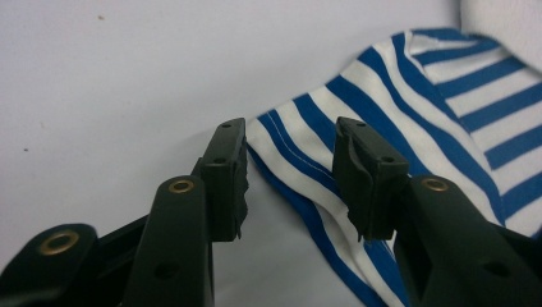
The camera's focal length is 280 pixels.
<question>Measure the straight-line distance from the spot at <124, 265> to the spot at <386, 72>. In centimetres, please.</question>
<answer>about 13.3 centimeters</answer>
<question>Not the pixel distance, the real one: how far is the spot at <290, 13> from the spot at <416, 274>? In centimetres, please.</question>
<answer>about 13.3 centimeters</answer>
<question>The spot at <412, 47> closer than 24 centimeters to the lens? Write 1 for yes and 0 for no.</question>
<answer>1</answer>
<question>which of the spot at <416, 274> and the spot at <12, 102> does the camera see from farther away</question>
<answer>the spot at <12, 102></answer>
<question>Which one is closer to the lens, the spot at <124, 265> or the spot at <290, 13>, in this image?</question>
<answer>the spot at <124, 265></answer>
<question>Report the depth value at the spot at <416, 219>. In centimetres, please.</question>
<answer>about 6.6 centimeters</answer>
<question>Any idea how far the spot at <12, 102> is from the spot at <412, 47>? In centimetres, please.</question>
<answer>about 18.4 centimeters</answer>
